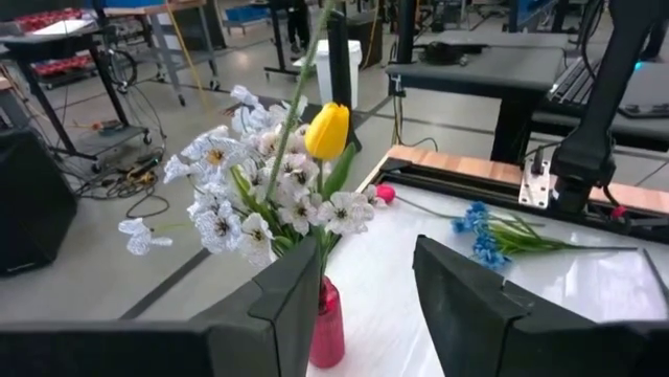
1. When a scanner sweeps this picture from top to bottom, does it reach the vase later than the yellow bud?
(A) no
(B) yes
B
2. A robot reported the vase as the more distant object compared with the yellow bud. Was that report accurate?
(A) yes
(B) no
A
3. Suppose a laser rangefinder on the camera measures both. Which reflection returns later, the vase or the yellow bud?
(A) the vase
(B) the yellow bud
A
